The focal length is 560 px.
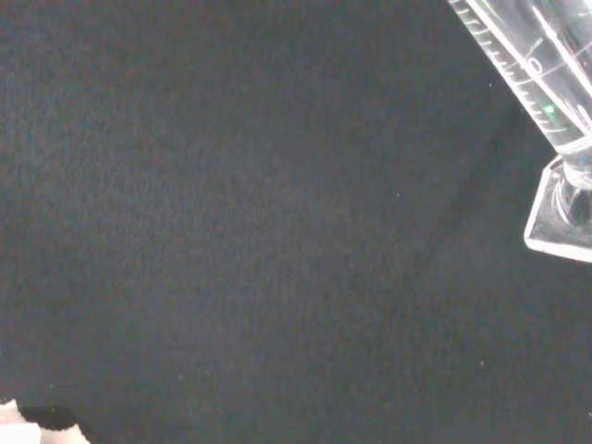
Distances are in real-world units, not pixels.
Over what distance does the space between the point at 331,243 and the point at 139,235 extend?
97mm

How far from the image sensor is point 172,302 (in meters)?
0.296

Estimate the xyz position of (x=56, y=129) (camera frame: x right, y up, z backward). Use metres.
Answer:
(-0.115, 0.044, -0.272)

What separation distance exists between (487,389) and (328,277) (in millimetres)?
110

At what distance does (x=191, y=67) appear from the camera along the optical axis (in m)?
0.265

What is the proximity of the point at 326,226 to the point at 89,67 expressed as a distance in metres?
0.136

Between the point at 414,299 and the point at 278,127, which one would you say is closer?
the point at 278,127

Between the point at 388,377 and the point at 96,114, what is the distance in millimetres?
203

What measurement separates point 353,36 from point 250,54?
49 millimetres

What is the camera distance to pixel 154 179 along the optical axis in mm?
279

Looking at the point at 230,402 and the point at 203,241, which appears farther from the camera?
the point at 230,402

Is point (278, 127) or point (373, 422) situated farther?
point (373, 422)

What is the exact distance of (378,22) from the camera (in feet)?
0.859

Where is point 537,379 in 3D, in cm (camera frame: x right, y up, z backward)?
(13.1, -8.6, -31.2)

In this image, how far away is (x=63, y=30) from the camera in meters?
0.260

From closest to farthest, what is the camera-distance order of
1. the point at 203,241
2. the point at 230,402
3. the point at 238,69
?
the point at 238,69 < the point at 203,241 < the point at 230,402

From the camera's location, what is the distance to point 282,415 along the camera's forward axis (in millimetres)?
314

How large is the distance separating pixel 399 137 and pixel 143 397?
19.4 centimetres

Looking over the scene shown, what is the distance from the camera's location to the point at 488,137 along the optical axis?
277 millimetres

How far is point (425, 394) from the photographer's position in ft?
1.027

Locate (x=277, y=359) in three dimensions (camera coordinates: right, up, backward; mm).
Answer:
(-12, -74, -305)

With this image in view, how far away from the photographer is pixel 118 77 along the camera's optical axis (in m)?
0.266

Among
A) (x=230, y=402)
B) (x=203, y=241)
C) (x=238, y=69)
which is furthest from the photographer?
(x=230, y=402)
